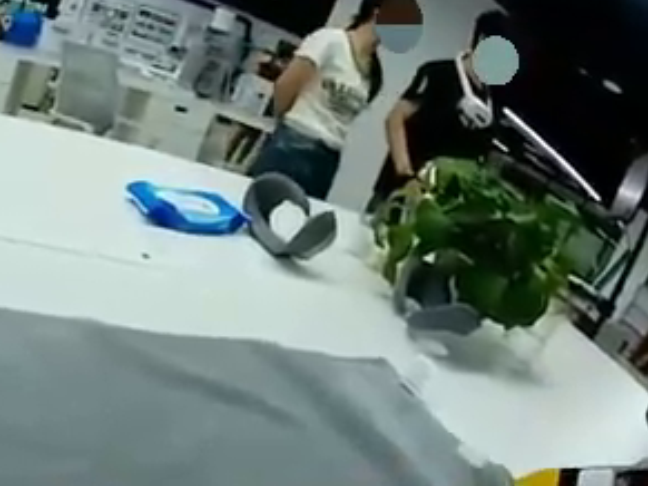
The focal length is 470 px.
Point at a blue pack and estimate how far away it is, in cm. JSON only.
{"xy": [177, 210], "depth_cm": 66.1}
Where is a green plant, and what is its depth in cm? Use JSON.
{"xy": [493, 239], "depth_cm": 67.5}
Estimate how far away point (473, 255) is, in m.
0.697
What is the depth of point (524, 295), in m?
0.673
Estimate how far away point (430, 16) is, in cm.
286.3
